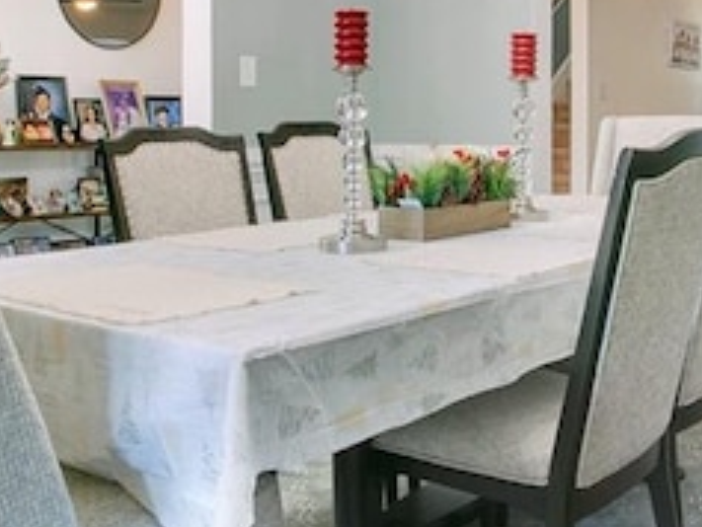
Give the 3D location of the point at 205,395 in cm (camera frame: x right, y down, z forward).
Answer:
(-18, 16, 130)

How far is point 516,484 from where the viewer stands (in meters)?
1.70

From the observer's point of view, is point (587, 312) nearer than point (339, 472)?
Yes

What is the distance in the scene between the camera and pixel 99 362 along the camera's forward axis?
1445 mm

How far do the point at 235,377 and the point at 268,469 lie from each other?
0.16m

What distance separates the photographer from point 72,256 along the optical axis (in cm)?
208

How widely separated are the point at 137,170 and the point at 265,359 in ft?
4.71

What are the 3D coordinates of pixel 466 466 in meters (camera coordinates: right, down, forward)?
(0.20, 0.34, 1.75)

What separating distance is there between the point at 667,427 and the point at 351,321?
84 centimetres

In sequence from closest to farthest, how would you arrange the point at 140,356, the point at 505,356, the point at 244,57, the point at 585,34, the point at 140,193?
the point at 140,356
the point at 505,356
the point at 140,193
the point at 244,57
the point at 585,34

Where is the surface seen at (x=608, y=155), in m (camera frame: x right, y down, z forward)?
(0.93, -0.39, 3.47)

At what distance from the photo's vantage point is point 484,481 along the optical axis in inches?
68.3

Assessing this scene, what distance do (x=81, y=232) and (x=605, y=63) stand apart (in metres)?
3.49

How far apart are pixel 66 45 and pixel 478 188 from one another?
4.21m

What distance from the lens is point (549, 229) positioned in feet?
7.85

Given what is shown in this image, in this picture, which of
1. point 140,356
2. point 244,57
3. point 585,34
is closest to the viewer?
point 140,356

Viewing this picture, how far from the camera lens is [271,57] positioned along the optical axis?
4.01m

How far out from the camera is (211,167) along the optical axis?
280 centimetres

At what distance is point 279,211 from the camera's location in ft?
9.54

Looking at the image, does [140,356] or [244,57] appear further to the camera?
[244,57]

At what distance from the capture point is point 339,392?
1437mm

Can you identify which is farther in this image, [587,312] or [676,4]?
[676,4]

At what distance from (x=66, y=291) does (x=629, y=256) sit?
91 cm
